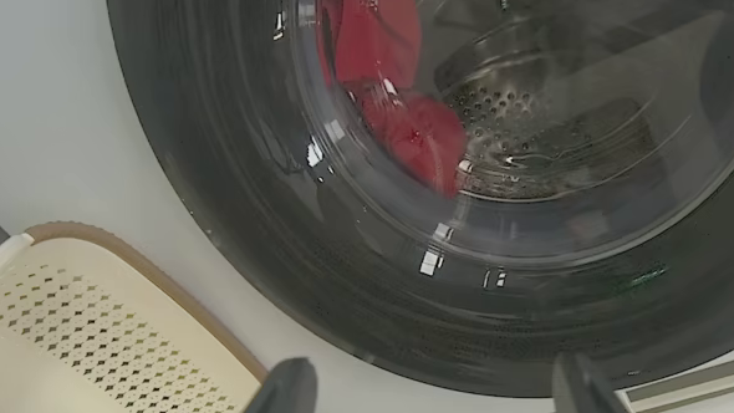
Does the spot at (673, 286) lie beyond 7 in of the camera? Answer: yep
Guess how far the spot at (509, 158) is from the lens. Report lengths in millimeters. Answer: 498
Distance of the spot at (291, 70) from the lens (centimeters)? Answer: 43.8
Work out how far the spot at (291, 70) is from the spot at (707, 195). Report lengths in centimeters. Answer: 28.5
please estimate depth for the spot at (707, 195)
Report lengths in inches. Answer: 14.9
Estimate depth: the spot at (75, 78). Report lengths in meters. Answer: 0.468
